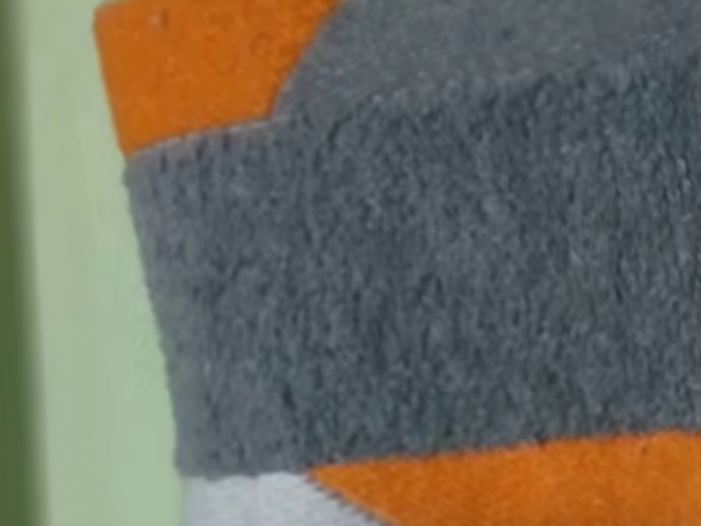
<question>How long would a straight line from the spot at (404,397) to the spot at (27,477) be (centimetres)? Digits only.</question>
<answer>12.7</answer>
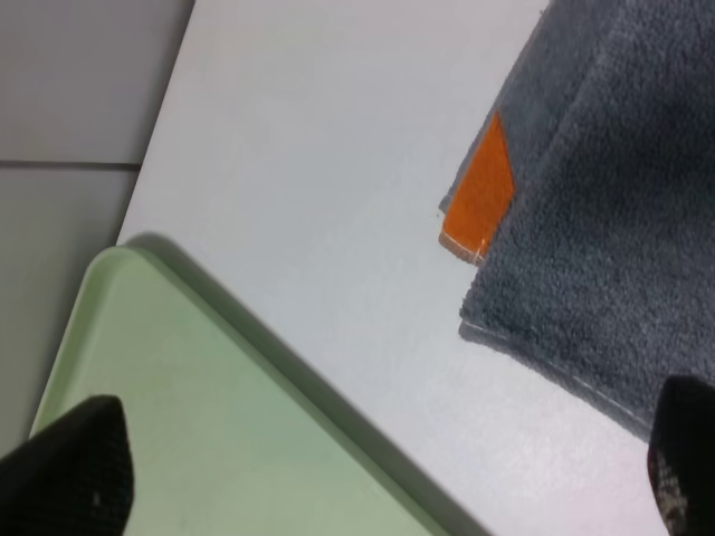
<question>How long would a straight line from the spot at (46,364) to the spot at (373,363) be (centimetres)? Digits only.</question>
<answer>21.5</answer>
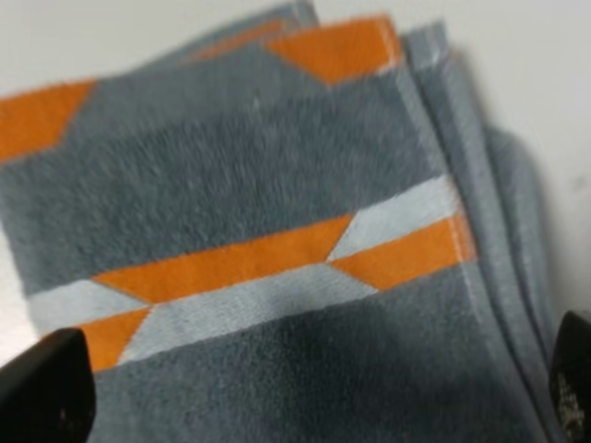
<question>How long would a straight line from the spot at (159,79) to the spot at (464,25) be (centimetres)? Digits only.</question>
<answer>12.9</answer>
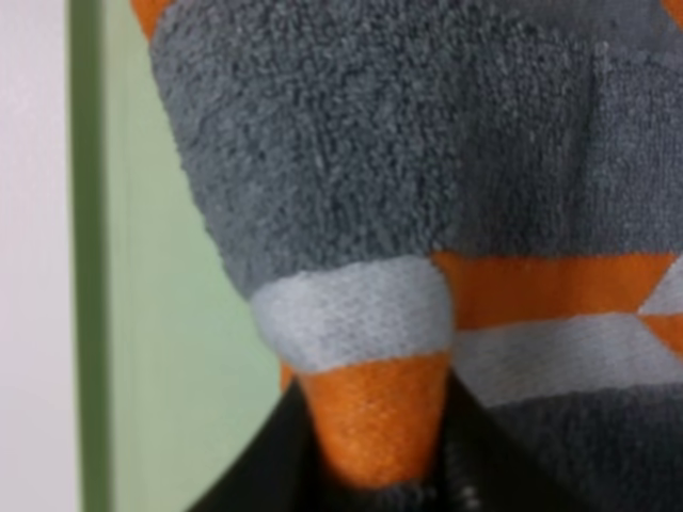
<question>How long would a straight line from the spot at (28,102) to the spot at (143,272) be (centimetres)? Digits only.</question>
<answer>8.0</answer>
